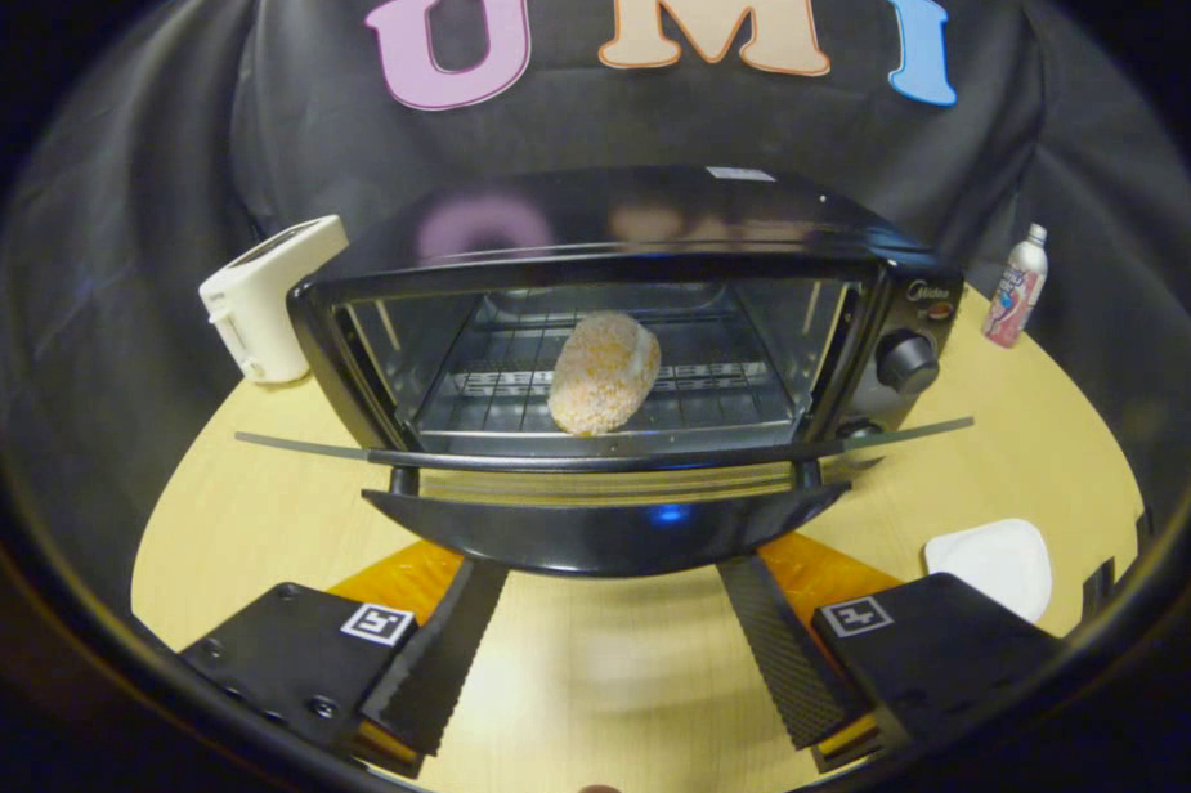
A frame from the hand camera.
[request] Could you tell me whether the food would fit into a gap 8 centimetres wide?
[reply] yes
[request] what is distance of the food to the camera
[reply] 21.9 centimetres
